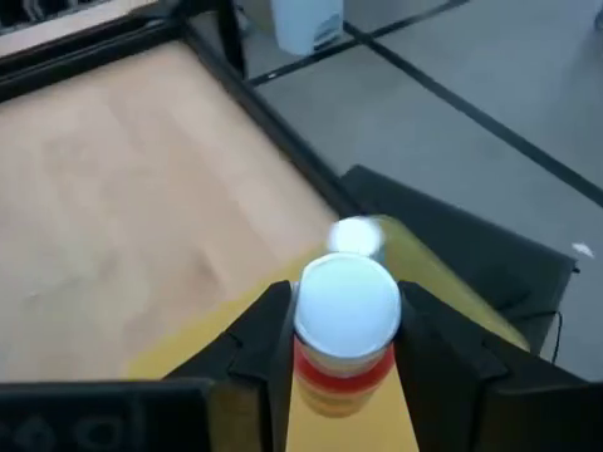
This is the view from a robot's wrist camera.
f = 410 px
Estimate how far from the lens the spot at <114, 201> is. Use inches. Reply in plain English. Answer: From the viewpoint of this photo, the spot at <114, 201> is 15.4 inches away.
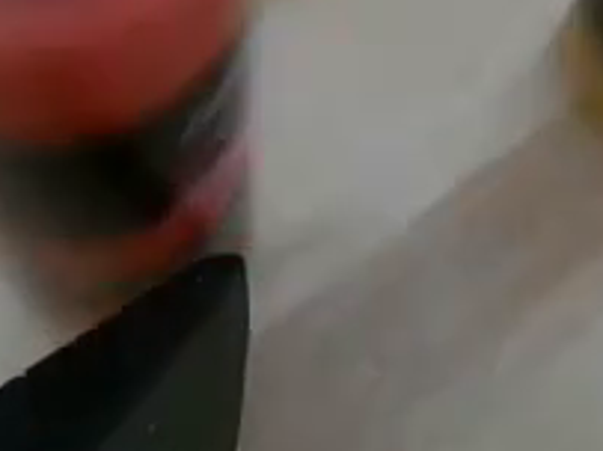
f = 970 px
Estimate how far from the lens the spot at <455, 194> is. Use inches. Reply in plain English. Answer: From the viewpoint of this photo, the spot at <455, 194> is 5.8 inches away.
